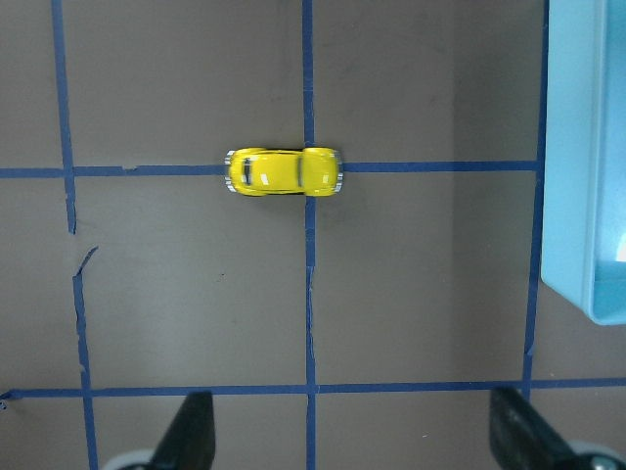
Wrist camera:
**Measure the spot at x=590, y=273 to the spot at x=110, y=275, straight line. Give it in centimeters. No need to be exact.**
46

**Find the distance between the spot at x=126, y=64 and the spot at x=327, y=163. Give it in centimeters. No need to be exact.**
22

**What is the distance between the camera and the spot at x=466, y=168? Give it in centimeters. No need to be exact.**
47

**Which is the far one, the spot at x=224, y=209 or the spot at x=590, y=273?**
spot at x=224, y=209

**How far back from the lens is the spot at x=327, y=163? Give it in centimeters. No need to be exact.**
44

**What is the distance between the camera and the spot at x=81, y=83? Give it in centimeters. No need to be exact.**
45

**Can you tell how far the spot at x=110, y=275 is from the camera? Give it in centimeters. No need to be exact.**
48

